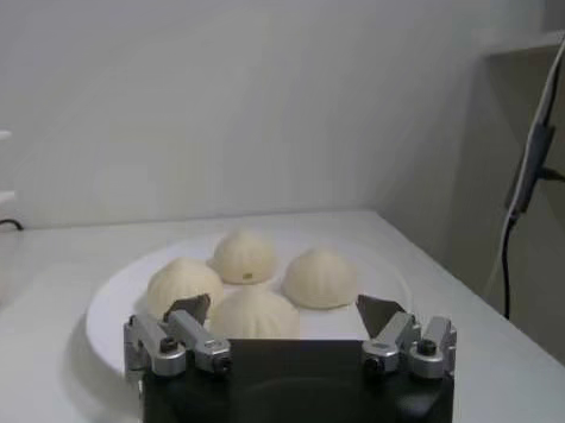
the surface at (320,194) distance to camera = 74.1 cm
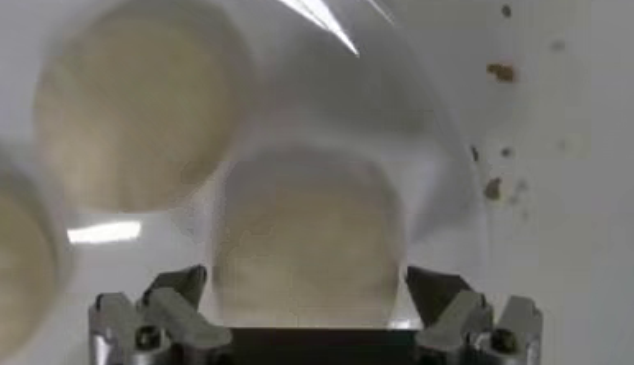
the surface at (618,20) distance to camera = 26.4 cm
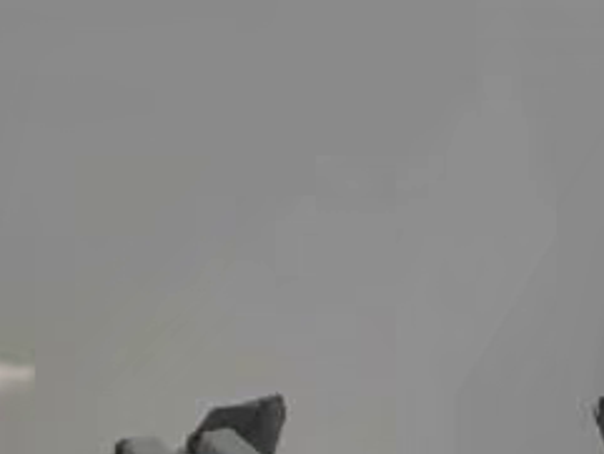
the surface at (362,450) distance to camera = 64.1 cm
